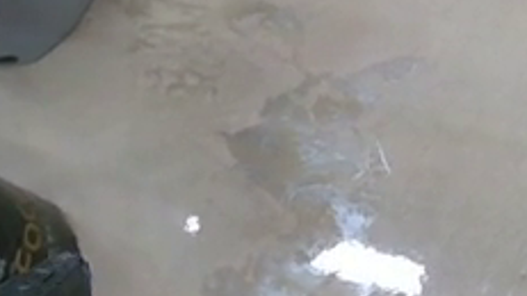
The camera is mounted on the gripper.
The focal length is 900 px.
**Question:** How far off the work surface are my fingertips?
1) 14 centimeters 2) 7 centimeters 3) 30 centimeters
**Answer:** 3

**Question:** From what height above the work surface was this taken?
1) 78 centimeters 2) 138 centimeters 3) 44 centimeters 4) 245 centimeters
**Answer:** 3

